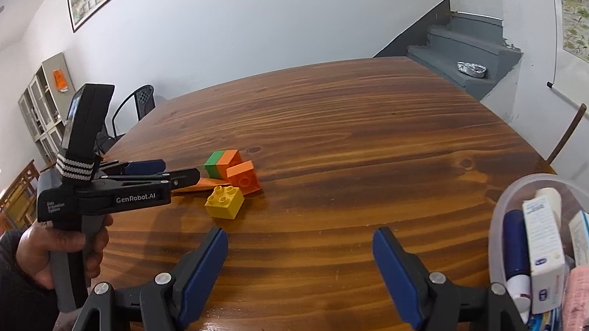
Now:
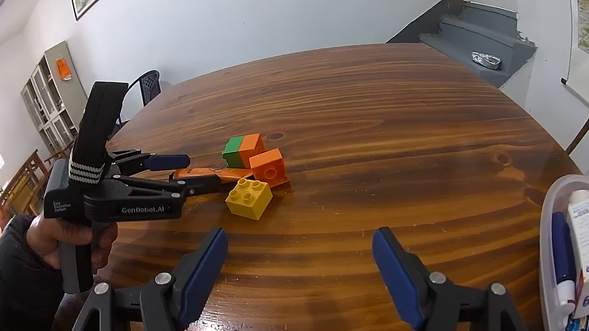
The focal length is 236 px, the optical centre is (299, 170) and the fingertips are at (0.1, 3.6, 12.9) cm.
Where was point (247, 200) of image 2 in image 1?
[223, 202]
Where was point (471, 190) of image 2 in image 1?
[429, 193]
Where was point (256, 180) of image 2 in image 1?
[231, 186]
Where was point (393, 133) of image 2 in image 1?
[362, 144]
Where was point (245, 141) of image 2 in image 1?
[225, 155]
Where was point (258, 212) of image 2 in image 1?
[233, 212]
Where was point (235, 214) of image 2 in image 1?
[213, 216]
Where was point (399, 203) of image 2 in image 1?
[356, 206]
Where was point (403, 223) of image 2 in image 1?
[357, 223]
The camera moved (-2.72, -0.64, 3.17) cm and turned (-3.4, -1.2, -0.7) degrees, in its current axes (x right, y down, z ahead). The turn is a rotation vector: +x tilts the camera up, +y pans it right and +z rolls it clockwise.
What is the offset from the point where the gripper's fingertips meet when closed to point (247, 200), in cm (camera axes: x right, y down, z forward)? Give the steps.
Same point in image 1: (223, 202)
Lens distortion: too large to triangulate
Estimated depth: about 19.9 cm
Right of the camera = (x - centre x) * depth / focal length = (247 - 299) * 19.9 / 236 = -4.4 cm
Down from the camera = (y - centre y) * depth / focal length = (200 - 170) * 19.9 / 236 = 2.5 cm
Offset = (right, down, depth) - fingertips = (-4.4, 2.5, 19.9) - (0.1, 3.6, 12.9) = (-4.5, -1.1, 7.0) cm
Would the fingertips close on that exact spot? no
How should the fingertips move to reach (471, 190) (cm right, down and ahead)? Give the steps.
Same point in image 1: (429, 193)
Lens distortion: too large to triangulate
Estimated depth: about 18.0 cm
Right of the camera: about 16.4 cm
Down from the camera: about 1.9 cm
Offset = (right, down, depth) - fingertips = (16.4, 1.9, 18.0) - (0.1, 3.6, 12.9) = (16.3, -1.7, 5.1) cm
Would the fingertips close on that exact spot? no
